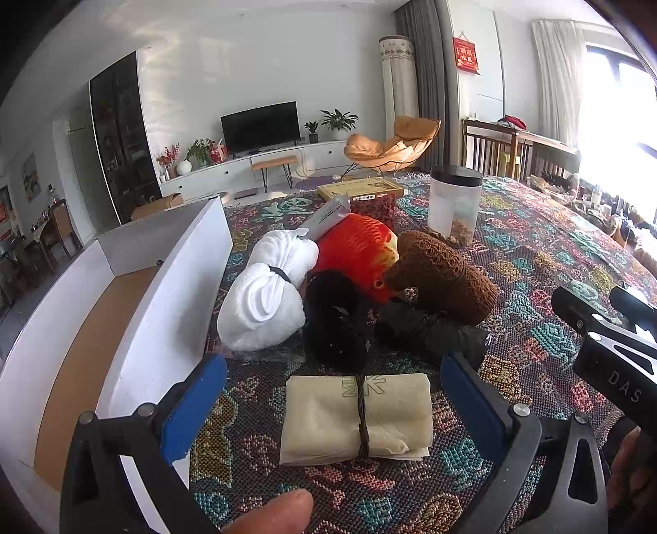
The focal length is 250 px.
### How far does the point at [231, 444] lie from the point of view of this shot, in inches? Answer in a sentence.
The point at [231, 444] appears at a camera distance of 6.5 inches.

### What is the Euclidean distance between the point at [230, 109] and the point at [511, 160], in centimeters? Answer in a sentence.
Measured point to point, the point at [230, 109] and the point at [511, 160] are 291.7 centimeters apart.

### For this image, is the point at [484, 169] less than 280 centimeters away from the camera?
yes

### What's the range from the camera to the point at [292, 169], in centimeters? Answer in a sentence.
Seen from the camera, the point at [292, 169] lies at a depth of 263.7 centimeters.

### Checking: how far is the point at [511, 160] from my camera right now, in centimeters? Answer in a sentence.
The point at [511, 160] appears at a camera distance of 157.4 centimeters.

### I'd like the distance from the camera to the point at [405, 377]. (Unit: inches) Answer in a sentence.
From the lens, the point at [405, 377] is about 6.8 inches away.

